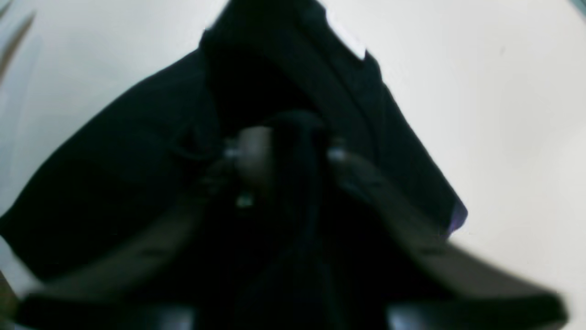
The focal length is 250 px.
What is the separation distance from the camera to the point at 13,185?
180mm

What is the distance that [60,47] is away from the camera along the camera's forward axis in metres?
0.206

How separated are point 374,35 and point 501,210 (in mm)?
200

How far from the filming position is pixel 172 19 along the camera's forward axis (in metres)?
0.223

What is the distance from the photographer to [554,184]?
233 millimetres

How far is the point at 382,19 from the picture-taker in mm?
251

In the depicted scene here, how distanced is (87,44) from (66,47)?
0.016 meters

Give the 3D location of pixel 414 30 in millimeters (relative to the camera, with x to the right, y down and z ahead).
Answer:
(122, -136, 253)

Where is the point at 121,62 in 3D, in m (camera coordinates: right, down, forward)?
(-0.145, -0.086, 0.210)

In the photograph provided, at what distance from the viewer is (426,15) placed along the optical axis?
0.259 metres

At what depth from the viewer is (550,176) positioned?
0.235 metres

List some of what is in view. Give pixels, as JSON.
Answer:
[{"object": "T-shirt", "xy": [114, 183]}, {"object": "white tag", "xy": [345, 35]}]

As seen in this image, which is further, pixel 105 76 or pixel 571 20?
pixel 571 20

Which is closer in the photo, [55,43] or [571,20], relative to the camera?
[55,43]

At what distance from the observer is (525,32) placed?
10.68 inches

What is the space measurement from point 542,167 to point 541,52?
13.4cm

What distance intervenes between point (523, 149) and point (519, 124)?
2.6 centimetres
